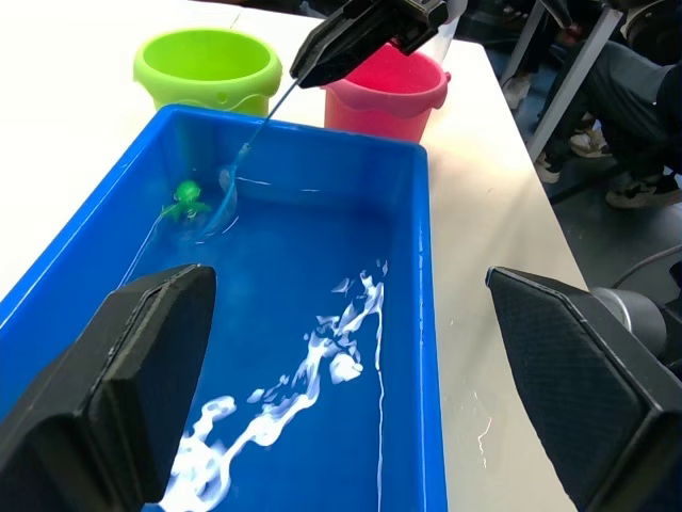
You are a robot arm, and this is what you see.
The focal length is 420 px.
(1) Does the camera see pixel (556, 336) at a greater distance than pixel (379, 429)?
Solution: Nope.
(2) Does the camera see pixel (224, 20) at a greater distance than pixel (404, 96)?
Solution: Yep.
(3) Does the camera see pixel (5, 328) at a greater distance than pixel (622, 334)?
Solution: Yep.
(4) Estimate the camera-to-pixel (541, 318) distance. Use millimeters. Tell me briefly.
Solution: It's about 76 mm away.
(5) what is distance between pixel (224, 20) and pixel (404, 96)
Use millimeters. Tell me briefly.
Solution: Looks like 457 mm.
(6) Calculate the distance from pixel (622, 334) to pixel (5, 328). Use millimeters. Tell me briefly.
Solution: About 196 mm.
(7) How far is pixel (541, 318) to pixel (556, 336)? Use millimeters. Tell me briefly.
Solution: Around 5 mm.
